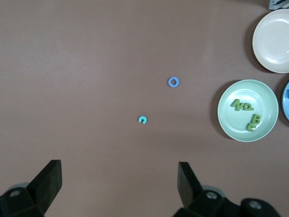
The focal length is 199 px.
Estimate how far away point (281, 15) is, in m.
0.632
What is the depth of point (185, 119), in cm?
64.3
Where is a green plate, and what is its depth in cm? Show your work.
Location: (233, 122)
Edges: (248, 79), (248, 141)
Apparent span = 141 - 79 = 62 px
Physical span: about 19.9 cm
Distance = focal length * physical span / apparent span = 199 * 19.9 / 62 = 63.9 cm
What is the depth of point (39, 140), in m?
0.628
